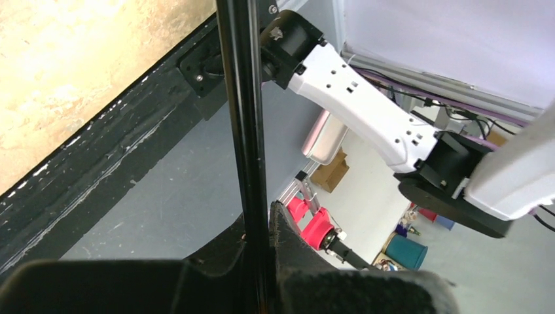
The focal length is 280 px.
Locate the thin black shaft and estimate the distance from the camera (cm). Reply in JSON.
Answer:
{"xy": [242, 131], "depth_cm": 6.6}

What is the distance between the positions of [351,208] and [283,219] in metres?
2.488

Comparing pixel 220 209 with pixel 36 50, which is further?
pixel 220 209

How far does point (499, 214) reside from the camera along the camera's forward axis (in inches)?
11.96

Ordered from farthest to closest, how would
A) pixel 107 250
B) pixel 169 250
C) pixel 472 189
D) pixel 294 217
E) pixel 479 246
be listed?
pixel 479 246 > pixel 294 217 > pixel 169 250 > pixel 107 250 > pixel 472 189

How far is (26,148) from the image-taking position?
30.2 centimetres

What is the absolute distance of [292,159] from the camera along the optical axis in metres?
0.760

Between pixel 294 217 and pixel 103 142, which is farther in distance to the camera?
pixel 294 217

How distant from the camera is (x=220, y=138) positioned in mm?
514

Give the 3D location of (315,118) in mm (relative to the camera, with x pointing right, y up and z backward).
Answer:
(89, 110, -749)

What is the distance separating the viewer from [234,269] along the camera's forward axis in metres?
0.066

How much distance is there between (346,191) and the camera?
257.6 cm

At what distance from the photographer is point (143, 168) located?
0.417 meters

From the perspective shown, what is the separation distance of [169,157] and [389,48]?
0.517 meters

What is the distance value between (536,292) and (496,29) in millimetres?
2541

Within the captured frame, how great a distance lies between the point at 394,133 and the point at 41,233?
453mm

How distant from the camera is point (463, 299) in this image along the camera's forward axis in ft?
7.092

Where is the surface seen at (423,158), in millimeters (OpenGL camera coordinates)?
(168, 1, -332)
